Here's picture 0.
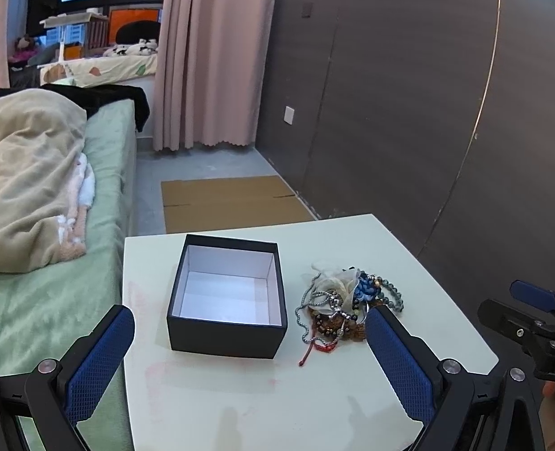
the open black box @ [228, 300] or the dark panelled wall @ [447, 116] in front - The open black box
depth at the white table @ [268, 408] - 21.2cm
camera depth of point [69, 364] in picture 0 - 5.7cm
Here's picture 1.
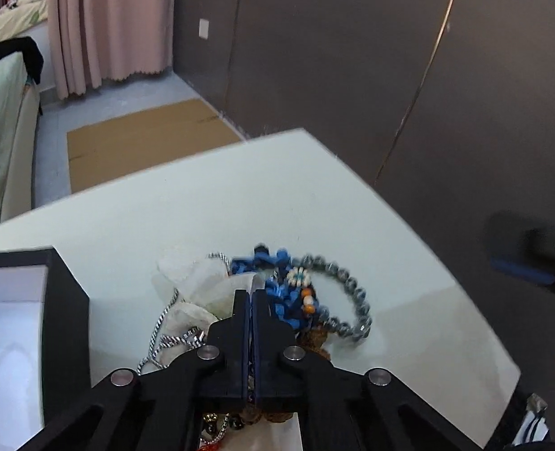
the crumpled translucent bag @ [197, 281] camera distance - 15.2cm
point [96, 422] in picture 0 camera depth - 15.6cm
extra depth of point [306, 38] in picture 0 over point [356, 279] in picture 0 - 86.5cm
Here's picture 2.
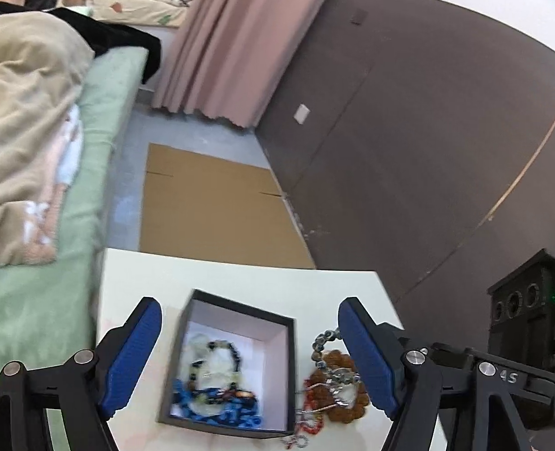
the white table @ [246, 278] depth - 34.5cm
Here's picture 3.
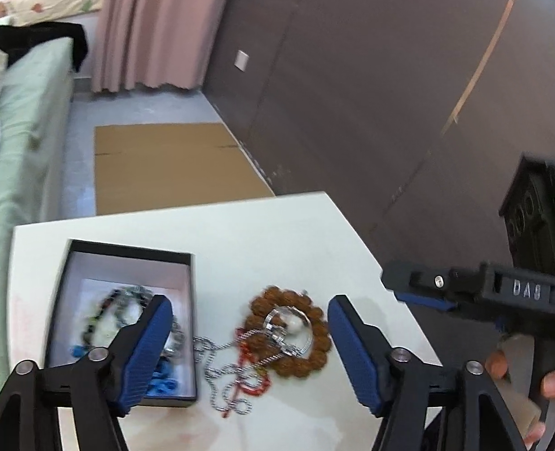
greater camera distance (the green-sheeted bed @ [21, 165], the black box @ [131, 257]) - The green-sheeted bed
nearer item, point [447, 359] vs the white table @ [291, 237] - The white table @ [291, 237]
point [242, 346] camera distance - 22.9cm
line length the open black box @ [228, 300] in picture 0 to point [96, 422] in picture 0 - 19.8cm
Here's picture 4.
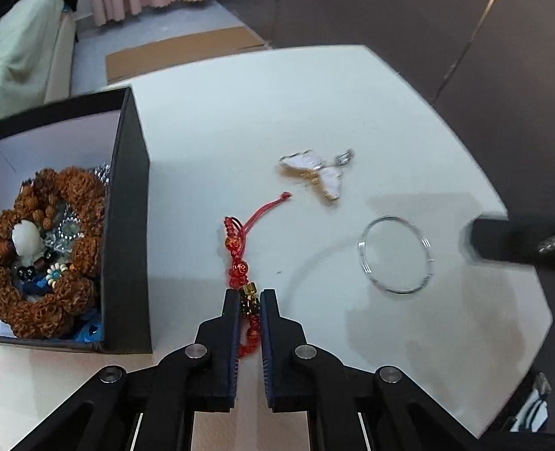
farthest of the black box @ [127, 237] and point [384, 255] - Point [384, 255]
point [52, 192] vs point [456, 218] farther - Point [456, 218]
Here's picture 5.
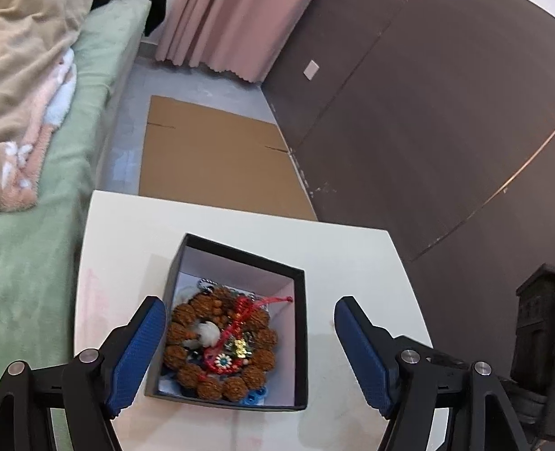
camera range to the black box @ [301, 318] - 20.8cm
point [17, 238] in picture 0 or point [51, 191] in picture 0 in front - Point [17, 238] in picture 0
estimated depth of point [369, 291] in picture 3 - 33.5cm
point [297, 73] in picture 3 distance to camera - 92.2cm
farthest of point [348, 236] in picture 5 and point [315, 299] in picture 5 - Point [348, 236] in picture 5
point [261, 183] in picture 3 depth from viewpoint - 115.9cm
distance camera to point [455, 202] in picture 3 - 55.9cm
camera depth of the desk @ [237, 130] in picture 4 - 17.8cm
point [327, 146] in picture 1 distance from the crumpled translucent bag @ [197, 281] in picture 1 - 67.6cm
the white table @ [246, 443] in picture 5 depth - 17.1cm
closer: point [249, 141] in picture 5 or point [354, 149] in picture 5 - Point [354, 149] in picture 5
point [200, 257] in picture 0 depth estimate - 31.5cm
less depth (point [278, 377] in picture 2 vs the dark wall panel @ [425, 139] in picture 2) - Point [278, 377] in picture 2
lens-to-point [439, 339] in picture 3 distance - 61.0cm
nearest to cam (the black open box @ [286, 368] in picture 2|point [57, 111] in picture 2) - The black open box @ [286, 368] in picture 2
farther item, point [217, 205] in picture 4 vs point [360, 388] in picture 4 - Point [217, 205] in picture 4
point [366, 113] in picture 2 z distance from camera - 99.2cm
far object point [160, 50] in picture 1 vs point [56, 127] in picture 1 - Point [160, 50] in picture 1
